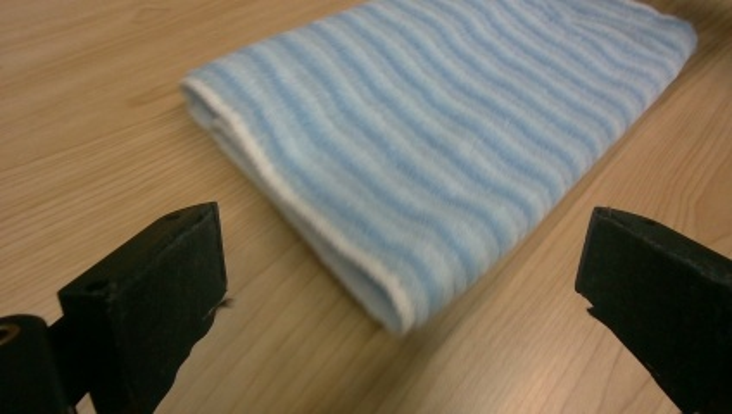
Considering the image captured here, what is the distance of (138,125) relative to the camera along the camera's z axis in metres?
0.17

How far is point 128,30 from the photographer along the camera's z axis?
0.20 metres

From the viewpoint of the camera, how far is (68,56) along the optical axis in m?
0.19

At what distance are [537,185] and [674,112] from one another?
12.9 centimetres

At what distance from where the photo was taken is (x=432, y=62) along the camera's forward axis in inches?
8.08

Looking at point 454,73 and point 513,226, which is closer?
point 513,226

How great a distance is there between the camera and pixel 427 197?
157 mm

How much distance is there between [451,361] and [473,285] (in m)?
0.03

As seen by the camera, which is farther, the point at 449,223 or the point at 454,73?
the point at 454,73

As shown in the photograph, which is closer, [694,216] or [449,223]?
[449,223]

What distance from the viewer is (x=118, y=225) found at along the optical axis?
14.5cm

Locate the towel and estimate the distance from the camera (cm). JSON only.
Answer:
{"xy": [392, 311], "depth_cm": 12.9}

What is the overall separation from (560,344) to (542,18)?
0.694ft

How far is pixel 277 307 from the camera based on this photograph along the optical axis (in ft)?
0.45

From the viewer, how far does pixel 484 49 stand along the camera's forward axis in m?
0.22

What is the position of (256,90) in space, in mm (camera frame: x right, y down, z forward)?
(-50, -53, 169)

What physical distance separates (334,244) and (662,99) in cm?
23.1

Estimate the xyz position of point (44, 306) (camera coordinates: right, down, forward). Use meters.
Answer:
(-0.110, 0.034, 0.127)
